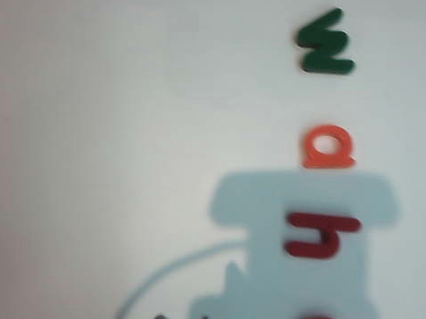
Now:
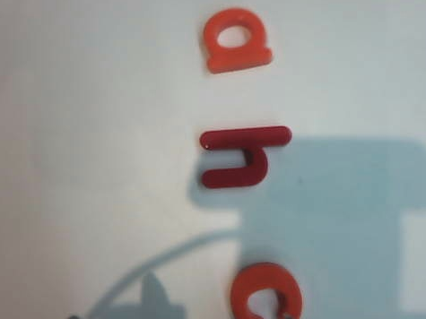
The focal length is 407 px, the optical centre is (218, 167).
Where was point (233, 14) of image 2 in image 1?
[330, 130]
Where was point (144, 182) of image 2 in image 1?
[242, 240]
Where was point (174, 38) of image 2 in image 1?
[280, 136]
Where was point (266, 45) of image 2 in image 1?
[351, 155]
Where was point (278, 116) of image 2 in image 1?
[352, 209]
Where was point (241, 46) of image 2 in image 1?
[331, 153]
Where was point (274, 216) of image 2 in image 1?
[337, 284]
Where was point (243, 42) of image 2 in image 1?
[333, 150]
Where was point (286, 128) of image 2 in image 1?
[357, 221]
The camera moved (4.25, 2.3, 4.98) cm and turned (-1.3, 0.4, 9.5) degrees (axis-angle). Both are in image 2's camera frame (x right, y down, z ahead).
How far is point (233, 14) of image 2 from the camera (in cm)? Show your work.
Match in image 1: (330, 130)
Lens distortion: small
Corrected for the turn = (330, 130) rotated by (1.3, -0.4, -9.5) degrees = (319, 103)
Shift in y = 103 − 14 = 89 px
Pixels from centre = 103 − 167 = -64 px
Depth = (focal length × move down − pixels from centre × move ahead) ÷ shift = (407 × 2.3 − (-64) × 4.98) ÷ 89 = (936.1 − (-318.72)) ÷ 89 = 1254.82 ÷ 89 = 14.1 cm
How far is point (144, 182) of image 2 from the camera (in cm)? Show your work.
Match in image 1: (242, 240)
Lens distortion: small
Corrected for the turn = (242, 240) rotated by (1.3, -0.4, -9.5) degrees = (250, 226)
Shift in x = 250 − 144 = 106 px
Pixels from centre = 250 − 218 = 32 px
Depth = (focal length × move right − pixels from centre × move ahead) ÷ shift = (407 × 4.25 − 32 × 4.98) ÷ 106 = (1729.75 − 159.36) ÷ 106 = 1570.39 ÷ 106 = 14.8 cm
